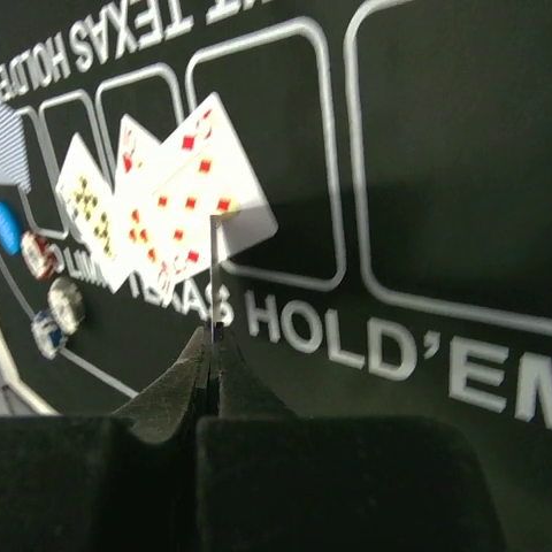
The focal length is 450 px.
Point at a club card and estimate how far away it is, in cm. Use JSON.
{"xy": [84, 192], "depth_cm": 29.2}
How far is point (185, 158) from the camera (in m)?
0.209
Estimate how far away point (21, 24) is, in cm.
27.5
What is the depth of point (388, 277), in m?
0.155
